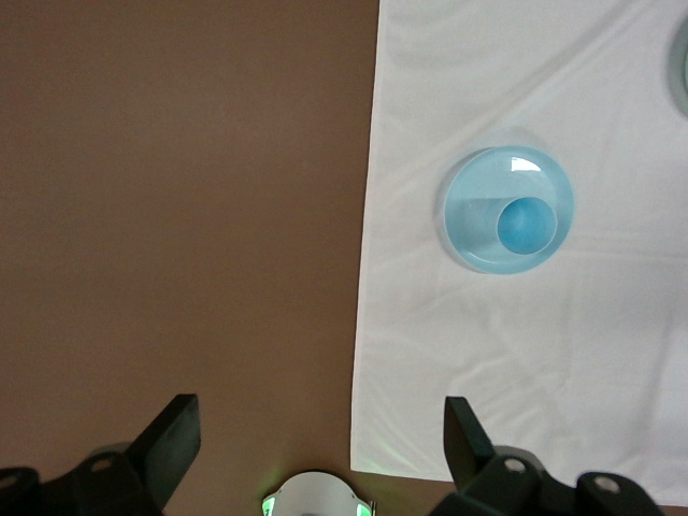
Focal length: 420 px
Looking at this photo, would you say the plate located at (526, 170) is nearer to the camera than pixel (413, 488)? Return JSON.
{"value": true}
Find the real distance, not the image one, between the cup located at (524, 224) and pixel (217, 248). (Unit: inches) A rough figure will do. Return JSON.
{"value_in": 18}
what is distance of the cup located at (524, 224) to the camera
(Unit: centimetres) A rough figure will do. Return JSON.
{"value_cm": 60}
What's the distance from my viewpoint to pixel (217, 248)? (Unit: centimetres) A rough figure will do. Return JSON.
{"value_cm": 63}
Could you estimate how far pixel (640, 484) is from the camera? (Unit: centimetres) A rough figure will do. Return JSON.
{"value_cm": 69}
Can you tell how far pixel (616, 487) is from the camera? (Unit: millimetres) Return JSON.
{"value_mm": 94}
